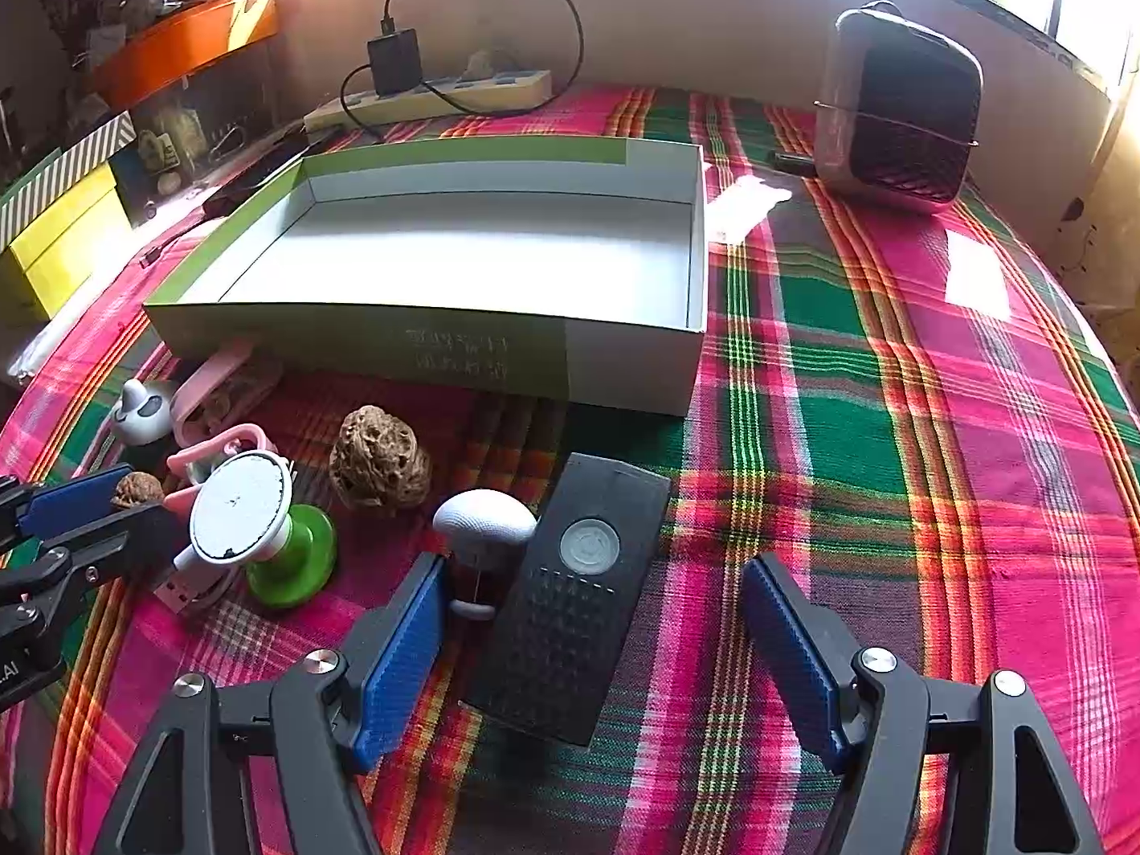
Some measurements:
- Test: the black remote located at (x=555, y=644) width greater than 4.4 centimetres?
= No
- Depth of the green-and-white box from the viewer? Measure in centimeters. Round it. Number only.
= 20
